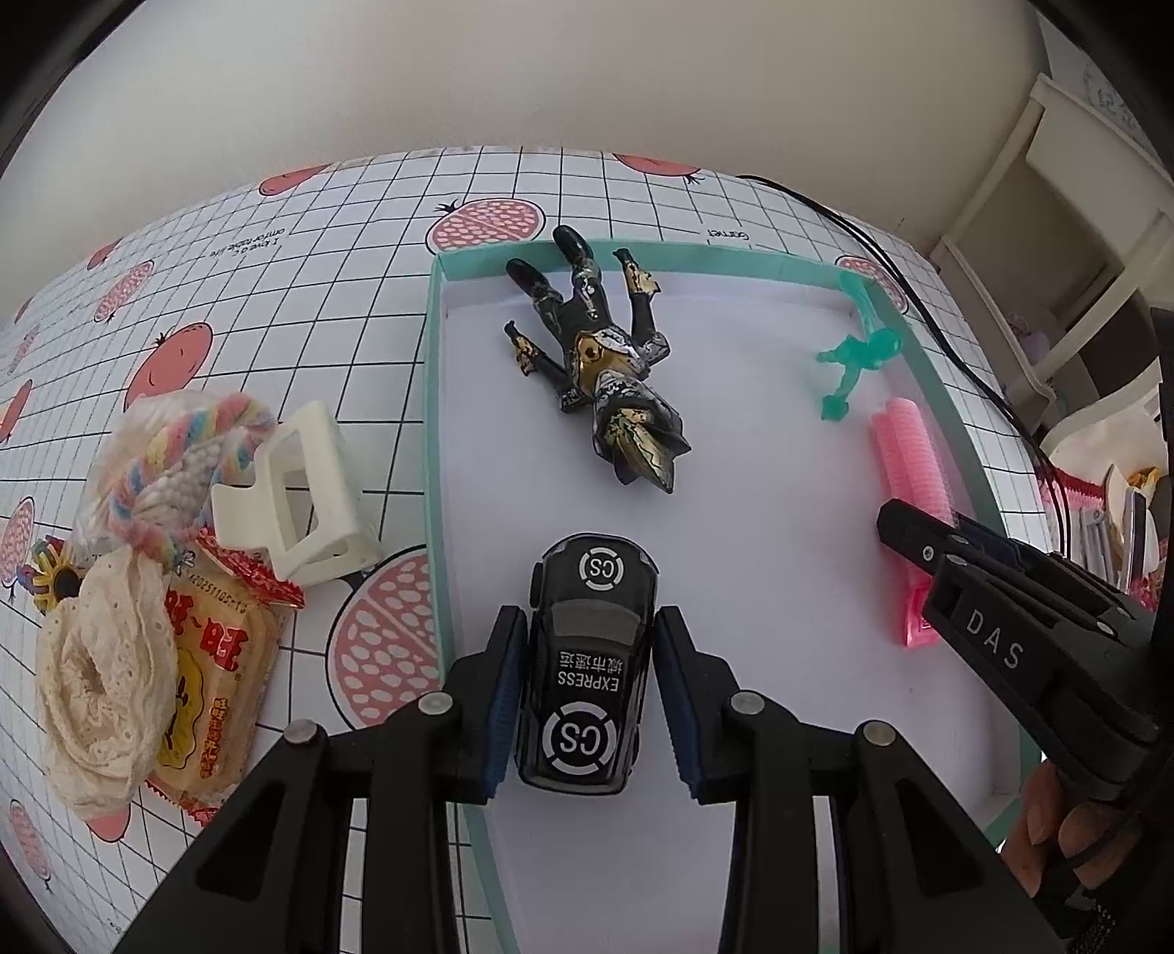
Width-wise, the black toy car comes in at 2.9 centimeters.
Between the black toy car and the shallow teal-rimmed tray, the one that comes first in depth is the black toy car.
